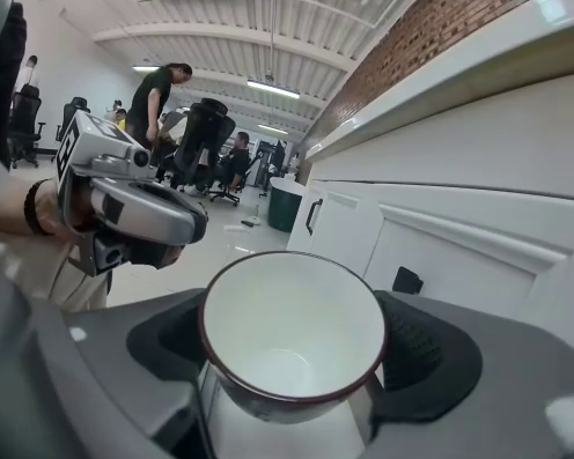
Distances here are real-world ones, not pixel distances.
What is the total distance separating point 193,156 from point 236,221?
100.6 cm

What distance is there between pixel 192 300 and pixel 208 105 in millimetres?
1972

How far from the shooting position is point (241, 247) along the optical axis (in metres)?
1.64

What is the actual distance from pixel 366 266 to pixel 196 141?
1.82 meters

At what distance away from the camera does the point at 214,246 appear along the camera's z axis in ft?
4.96

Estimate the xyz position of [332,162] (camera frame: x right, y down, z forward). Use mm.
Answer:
(158, -232, 564)

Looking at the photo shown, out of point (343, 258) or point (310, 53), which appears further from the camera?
point (310, 53)

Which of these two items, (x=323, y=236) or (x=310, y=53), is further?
(x=310, y=53)

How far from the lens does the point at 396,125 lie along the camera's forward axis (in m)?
0.22

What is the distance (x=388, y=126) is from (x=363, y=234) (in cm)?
19.0

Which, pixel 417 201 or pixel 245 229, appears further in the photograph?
pixel 245 229

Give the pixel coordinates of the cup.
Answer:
(289, 339)

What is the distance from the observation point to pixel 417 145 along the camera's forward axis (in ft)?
0.59

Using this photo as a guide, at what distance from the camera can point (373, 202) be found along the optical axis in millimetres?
271

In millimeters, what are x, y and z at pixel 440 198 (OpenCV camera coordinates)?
(156, -29, 140)

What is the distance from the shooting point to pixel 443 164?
13.8 cm

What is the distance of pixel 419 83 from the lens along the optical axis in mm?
132

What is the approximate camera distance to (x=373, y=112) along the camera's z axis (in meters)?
0.24
